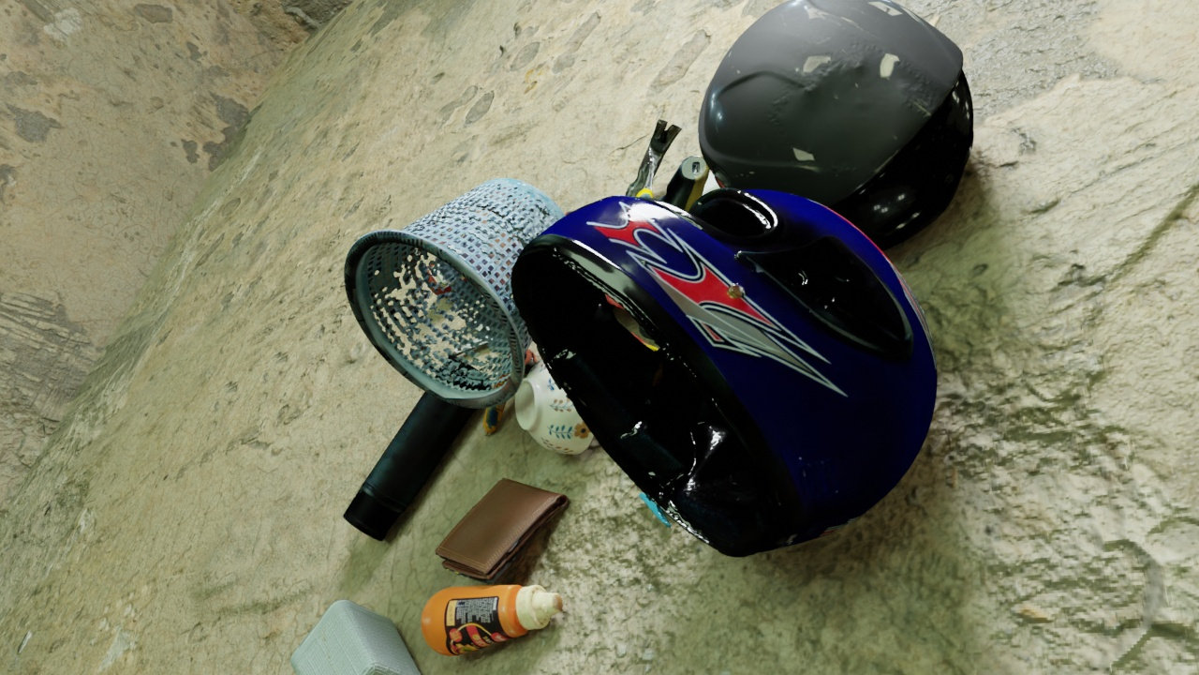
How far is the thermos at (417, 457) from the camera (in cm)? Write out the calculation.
Edges: (449, 403), (362, 532)
Actual size across the line of sight ~ 19.9 cm
Apparent size = sqrt((449 - 362)**2 + (532 - 403)**2) = 156 px
Focal length ~ 860 px
Depth = focal length * actual size / apparent size = 860 * 19.9 / 156 = 109.7 cm
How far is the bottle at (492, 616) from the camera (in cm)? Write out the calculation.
Edges: (421, 616), (562, 609)
Actual size across the line of sight ~ 13.9 cm
Apparent size = sqrt((562 - 421)**2 + (616 - 609)**2) = 141 px
Depth = focal length * actual size / apparent size = 860 * 13.9 / 141 = 84.8 cm
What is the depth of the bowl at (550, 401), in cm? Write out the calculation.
Edges: (527, 373), (584, 451)
Actual size across the line of sight ~ 10.5 cm
Apparent size = sqrt((584 - 527)**2 + (451 - 373)**2) = 97 px
Depth = focal length * actual size / apparent size = 860 * 10.5 / 97 = 93.1 cm
